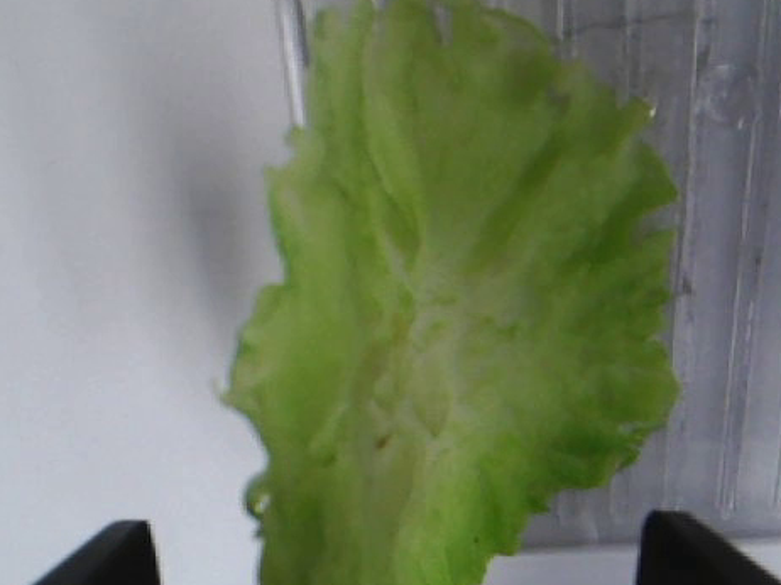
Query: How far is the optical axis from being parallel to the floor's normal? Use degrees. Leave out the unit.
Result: 20
